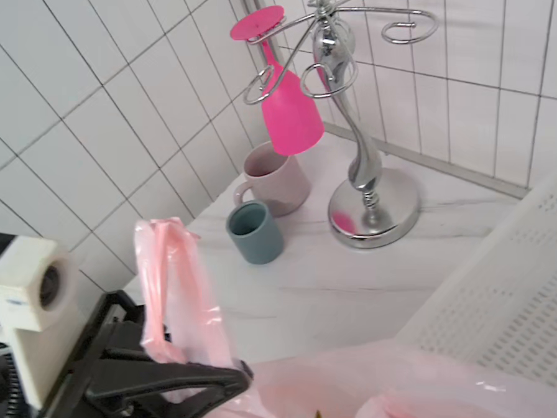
Does a 0.1 meters opening suffice to grasp the grey-blue cup across its width?

yes

need distance the grey-blue cup at (252, 227) to the pale pink mug at (281, 186)
Answer in meters. Roughly is fine. Digits only.

0.08

Camera-to-pale pink mug range? Answer in meters. Roughly is fine. Digits only.

0.71

Depth to the grey-blue cup, please. Answer in meters. Roughly is fine. Digits only.

0.69

How long is the grey-blue cup in actual size? Answer in meters. Roughly is fine. Digits only.

0.10

